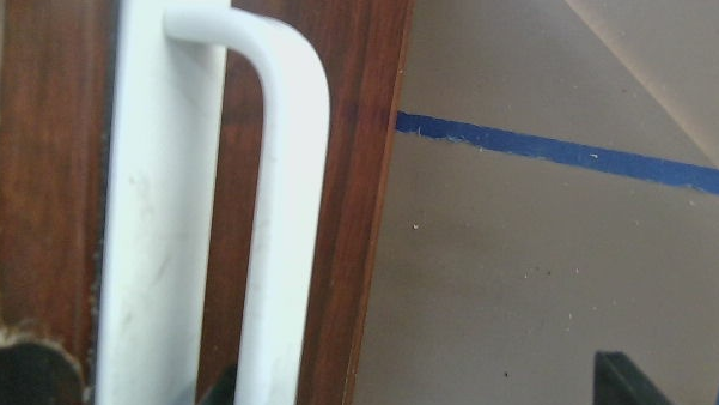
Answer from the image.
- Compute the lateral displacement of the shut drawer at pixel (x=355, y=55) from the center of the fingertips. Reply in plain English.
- Best guess: 2.1 centimeters to the left.
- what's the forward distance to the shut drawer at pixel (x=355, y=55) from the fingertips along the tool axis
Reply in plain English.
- Still 5.7 centimeters.
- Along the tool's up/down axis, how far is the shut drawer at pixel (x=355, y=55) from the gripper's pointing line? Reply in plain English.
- Offset is 9.4 centimeters up.
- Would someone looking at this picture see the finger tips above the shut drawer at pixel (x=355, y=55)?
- No.
